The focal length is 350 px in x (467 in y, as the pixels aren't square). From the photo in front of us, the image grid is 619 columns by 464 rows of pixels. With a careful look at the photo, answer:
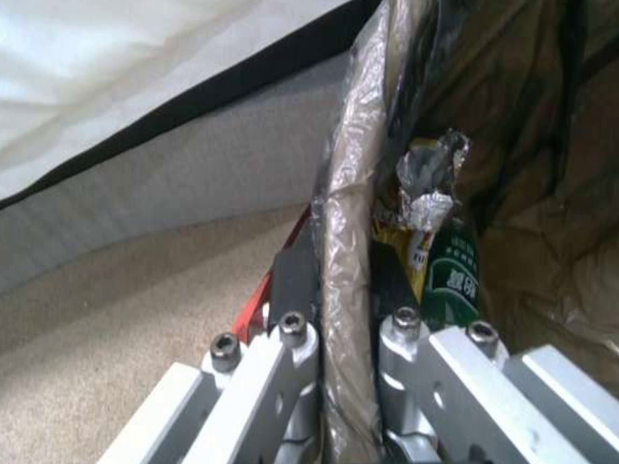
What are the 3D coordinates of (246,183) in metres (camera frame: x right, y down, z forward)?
(-0.089, -0.052, 0.492)

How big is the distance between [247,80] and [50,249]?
398 millimetres

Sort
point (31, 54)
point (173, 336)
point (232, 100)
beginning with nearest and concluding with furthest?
1. point (31, 54)
2. point (232, 100)
3. point (173, 336)

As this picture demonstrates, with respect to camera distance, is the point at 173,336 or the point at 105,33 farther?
the point at 173,336

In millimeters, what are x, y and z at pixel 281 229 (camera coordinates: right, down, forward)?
(-44, -4, 542)

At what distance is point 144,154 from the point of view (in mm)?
426

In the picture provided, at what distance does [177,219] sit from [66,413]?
241 millimetres

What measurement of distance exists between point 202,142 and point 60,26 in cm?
20.0

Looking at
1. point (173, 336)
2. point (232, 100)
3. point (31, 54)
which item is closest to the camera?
point (31, 54)

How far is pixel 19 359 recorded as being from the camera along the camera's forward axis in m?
0.492

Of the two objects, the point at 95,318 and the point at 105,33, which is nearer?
the point at 105,33

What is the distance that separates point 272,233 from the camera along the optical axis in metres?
0.539

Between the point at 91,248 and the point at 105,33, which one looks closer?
the point at 105,33

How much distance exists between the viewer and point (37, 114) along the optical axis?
0.252 m

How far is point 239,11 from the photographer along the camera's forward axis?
26.5cm

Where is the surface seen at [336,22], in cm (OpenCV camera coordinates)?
(2.6, -15.3, 33.6)

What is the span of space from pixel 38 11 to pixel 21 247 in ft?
1.314

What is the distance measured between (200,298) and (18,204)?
0.857 feet

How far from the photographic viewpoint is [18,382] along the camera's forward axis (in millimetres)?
477

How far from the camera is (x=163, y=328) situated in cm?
48.6

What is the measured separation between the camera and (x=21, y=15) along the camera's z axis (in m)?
0.216

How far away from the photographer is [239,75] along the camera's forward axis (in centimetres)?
34.2

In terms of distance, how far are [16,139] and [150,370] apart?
281 millimetres
